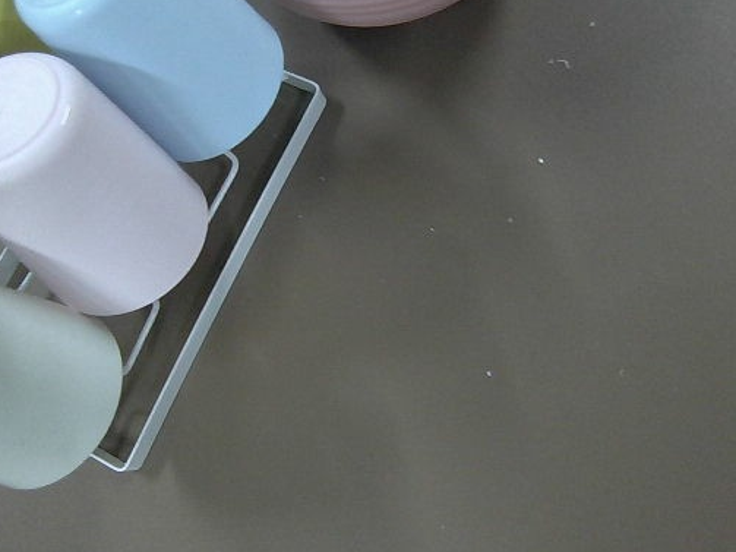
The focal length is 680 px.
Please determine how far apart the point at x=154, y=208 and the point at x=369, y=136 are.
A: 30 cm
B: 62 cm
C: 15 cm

C

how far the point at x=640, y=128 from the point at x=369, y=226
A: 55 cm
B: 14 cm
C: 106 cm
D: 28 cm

B

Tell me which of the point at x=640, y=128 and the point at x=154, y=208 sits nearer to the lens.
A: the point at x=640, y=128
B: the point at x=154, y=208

B

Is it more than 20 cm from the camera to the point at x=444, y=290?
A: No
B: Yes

B

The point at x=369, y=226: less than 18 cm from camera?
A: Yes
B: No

B

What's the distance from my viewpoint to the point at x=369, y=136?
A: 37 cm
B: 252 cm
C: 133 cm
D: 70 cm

A

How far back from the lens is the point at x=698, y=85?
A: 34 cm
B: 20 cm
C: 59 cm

A

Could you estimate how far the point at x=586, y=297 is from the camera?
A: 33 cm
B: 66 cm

A

